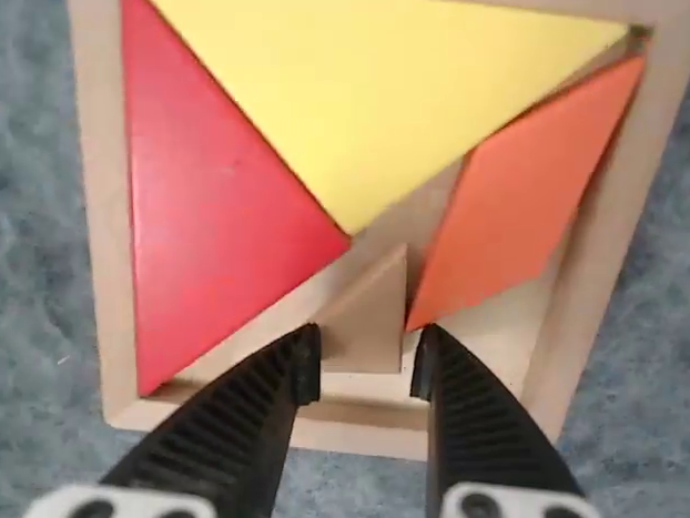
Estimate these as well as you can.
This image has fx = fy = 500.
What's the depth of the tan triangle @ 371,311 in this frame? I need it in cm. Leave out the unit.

12.3

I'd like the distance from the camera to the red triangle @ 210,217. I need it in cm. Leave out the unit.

11.2

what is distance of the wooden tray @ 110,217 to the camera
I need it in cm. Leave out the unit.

11.3

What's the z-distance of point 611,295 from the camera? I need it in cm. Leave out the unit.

12.7

